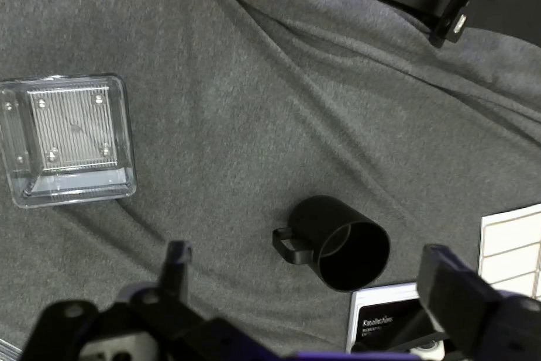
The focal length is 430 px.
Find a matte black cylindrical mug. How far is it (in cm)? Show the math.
Pixel: (340, 244)
Edge pixels: (289, 216), (381, 272)
Size in pixels = √((381 - 289)² + (272 - 216)²) = 108 px
Actual size ≈ 12.3 cm
Depth = focal length · actual size / size in pixels = 430 · 12.3 / 108 = 49.0 cm
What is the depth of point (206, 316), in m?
0.557
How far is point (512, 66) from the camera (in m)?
0.525
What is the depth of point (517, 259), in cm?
64.5
